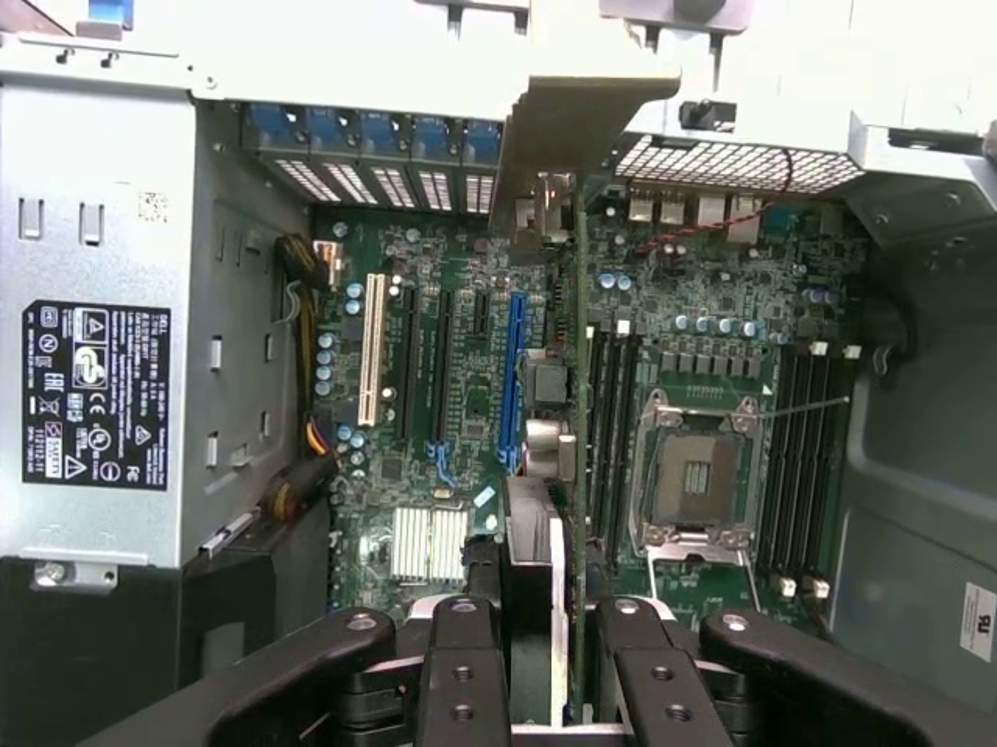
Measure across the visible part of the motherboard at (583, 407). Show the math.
Physical span ~ 31.7 cm
Edge pixels: (314, 400), (843, 414)
Span in the image = sqrt((843 - 314)**2 + (414 - 400)**2) = 529 px
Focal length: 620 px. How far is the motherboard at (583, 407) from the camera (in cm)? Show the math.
Distance from the camera = focal length * physical span / span in the image = 620 * 31.7 / 529 = 37.2 cm
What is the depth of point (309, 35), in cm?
36.0
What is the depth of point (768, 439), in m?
0.37
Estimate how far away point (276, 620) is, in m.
0.26
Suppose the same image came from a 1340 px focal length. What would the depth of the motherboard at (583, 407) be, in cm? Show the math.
Distance from the camera = focal length * physical span / span in the image = 1340 * 31.7 / 529 = 80.3 cm
